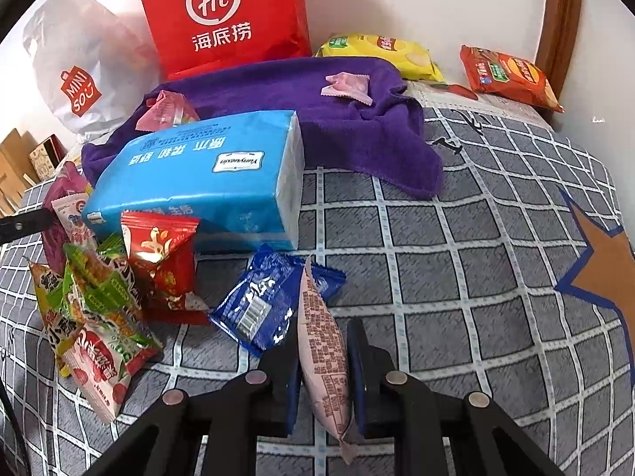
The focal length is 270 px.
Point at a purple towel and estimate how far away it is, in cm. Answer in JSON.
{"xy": [378, 139], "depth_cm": 18.2}
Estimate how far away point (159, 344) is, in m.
0.133
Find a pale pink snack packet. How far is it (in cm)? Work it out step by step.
Location: (321, 346)
Edge pixels: (300, 363), (346, 358)
Apparent size = √((346 − 300)² + (363 − 358)²) = 46 px
Actual size ≈ 1.6 cm
Distance from the camera = focal length × actual size ÷ apparent size = 270 × 1.6 ÷ 46 = 9.4 cm
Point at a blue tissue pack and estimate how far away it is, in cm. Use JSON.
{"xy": [233, 171], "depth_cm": 13.0}
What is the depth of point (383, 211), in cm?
18.2
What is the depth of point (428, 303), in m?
0.145
